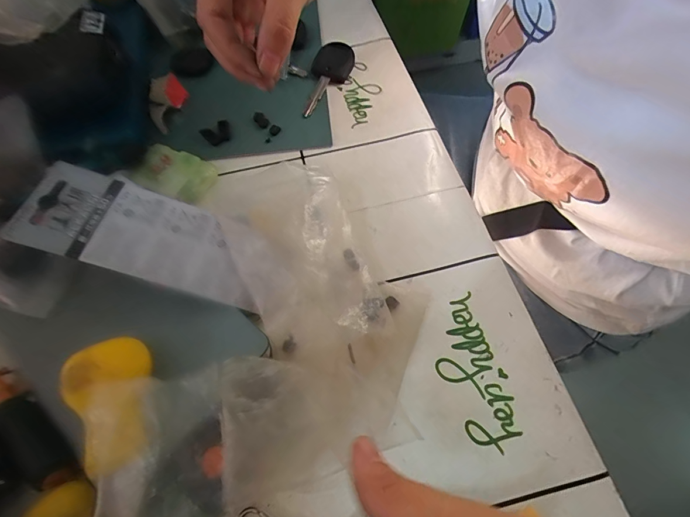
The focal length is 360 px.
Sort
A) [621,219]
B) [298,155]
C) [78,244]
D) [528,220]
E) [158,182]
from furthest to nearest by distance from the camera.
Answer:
1. [528,220]
2. [298,155]
3. [158,182]
4. [621,219]
5. [78,244]

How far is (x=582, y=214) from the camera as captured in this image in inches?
9.32

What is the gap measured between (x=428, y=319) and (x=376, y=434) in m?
0.07

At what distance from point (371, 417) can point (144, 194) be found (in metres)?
0.17

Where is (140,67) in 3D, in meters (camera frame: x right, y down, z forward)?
(-0.166, -0.155, 0.289)

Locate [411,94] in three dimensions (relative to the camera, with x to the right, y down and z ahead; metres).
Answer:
(0.054, -0.133, 0.288)

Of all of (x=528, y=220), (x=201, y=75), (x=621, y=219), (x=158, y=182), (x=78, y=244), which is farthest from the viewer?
(x=528, y=220)

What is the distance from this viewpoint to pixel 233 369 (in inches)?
6.01

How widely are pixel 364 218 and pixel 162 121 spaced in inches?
7.14

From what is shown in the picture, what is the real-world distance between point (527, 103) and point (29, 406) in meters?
0.33

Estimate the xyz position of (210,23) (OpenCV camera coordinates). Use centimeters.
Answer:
(-7.8, -13.6, 20.6)

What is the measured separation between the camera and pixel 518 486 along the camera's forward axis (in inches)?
6.51

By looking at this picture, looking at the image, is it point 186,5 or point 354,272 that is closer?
point 354,272

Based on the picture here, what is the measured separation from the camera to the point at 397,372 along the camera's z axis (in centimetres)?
19.0

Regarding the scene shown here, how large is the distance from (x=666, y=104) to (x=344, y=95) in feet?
0.69

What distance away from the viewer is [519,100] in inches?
8.61

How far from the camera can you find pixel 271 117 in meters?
0.28

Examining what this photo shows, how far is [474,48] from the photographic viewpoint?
1.38m

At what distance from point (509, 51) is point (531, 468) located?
0.784 ft

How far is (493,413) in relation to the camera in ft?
0.59

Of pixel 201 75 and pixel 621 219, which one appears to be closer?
pixel 621 219

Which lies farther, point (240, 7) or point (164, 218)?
point (240, 7)

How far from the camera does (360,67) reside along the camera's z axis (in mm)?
307
